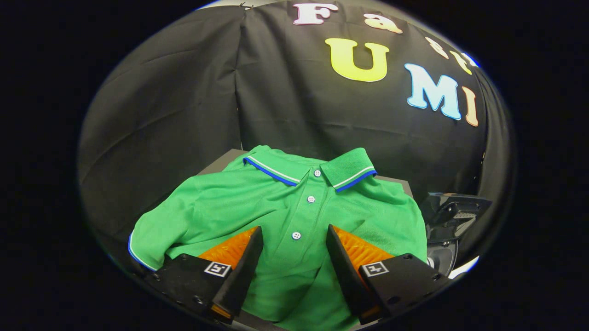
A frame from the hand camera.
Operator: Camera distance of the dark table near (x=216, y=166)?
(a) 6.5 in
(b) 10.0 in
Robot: (b)
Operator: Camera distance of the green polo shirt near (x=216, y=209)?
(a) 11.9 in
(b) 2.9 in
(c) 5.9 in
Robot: (c)
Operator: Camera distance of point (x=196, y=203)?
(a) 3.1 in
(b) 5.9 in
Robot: (b)
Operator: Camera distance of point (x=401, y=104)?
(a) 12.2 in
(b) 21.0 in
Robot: (b)
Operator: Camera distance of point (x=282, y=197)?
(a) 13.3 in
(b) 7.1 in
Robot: (b)
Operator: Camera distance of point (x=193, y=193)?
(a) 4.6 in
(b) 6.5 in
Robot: (b)
